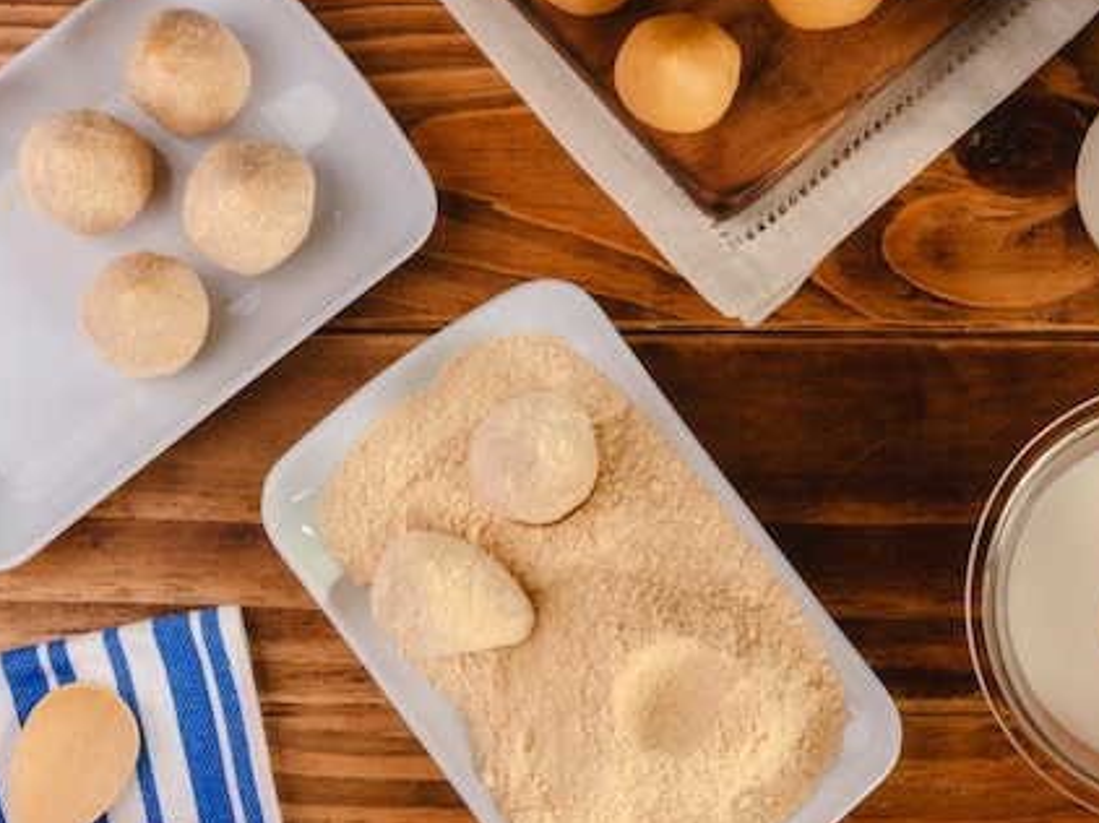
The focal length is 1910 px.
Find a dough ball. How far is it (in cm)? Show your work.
Location: (449, 597)
Opposite edges: (373, 576), (535, 623)
Span in pixels = √((535 − 373)² + (623 − 576)²) = 169 px
Real span ≈ 6.6 cm
Depth = focal length × real span ÷ span in pixels = 1910 × 6.6 ÷ 169 = 74.6 cm
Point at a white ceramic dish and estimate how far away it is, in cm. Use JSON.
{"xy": [446, 720], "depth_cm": 78.5}
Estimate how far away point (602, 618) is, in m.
0.764
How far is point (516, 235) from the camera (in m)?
0.822
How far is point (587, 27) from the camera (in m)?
0.772
